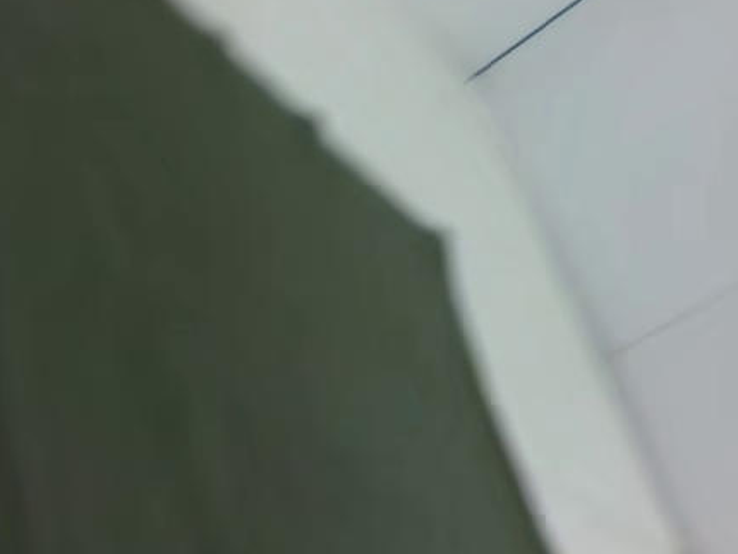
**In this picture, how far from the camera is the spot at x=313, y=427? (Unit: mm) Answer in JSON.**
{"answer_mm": 457}

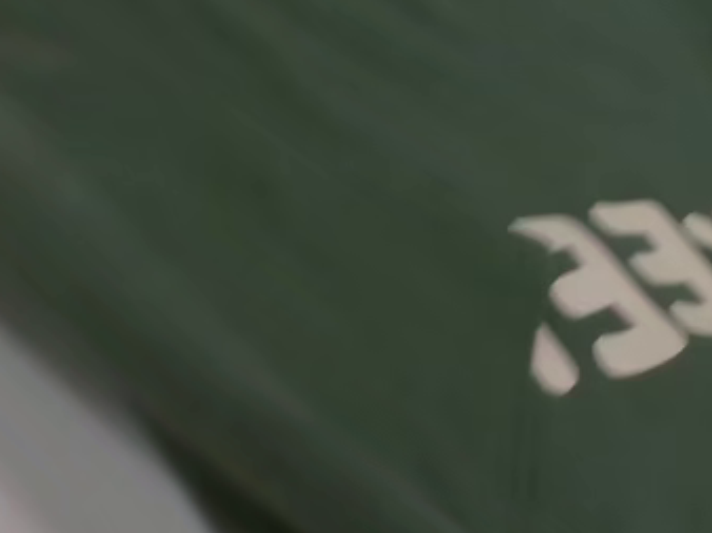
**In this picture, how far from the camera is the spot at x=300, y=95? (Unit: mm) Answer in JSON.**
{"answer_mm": 352}

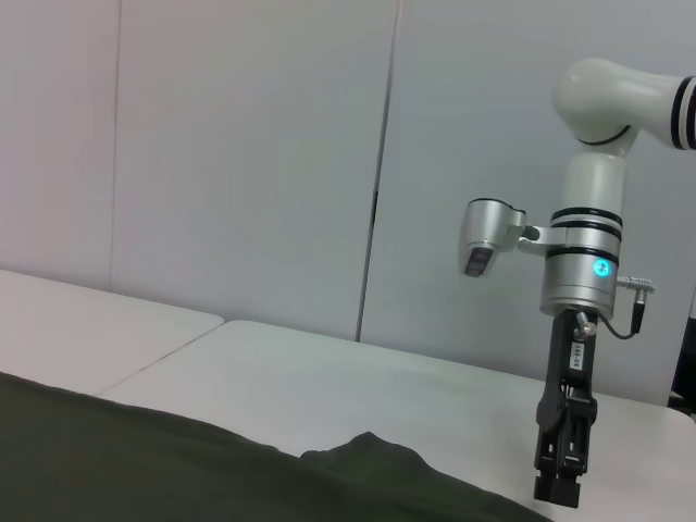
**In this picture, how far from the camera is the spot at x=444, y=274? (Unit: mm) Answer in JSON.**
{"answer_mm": 851}

